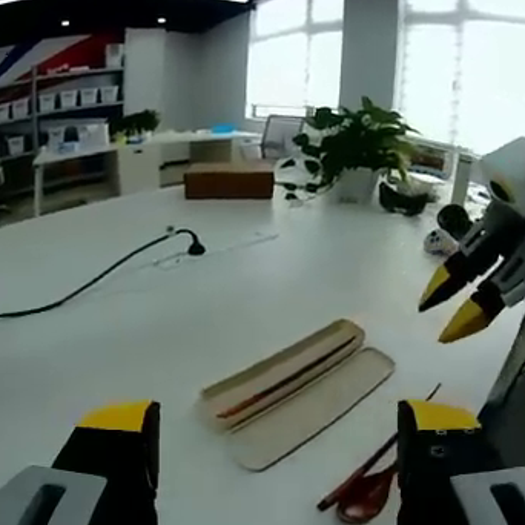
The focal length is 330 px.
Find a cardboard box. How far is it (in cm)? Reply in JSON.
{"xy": [246, 178], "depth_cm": 103.6}
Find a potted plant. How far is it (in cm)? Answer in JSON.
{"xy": [352, 148], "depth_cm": 102.5}
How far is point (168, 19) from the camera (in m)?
4.348
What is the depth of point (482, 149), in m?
2.099
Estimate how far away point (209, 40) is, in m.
4.635
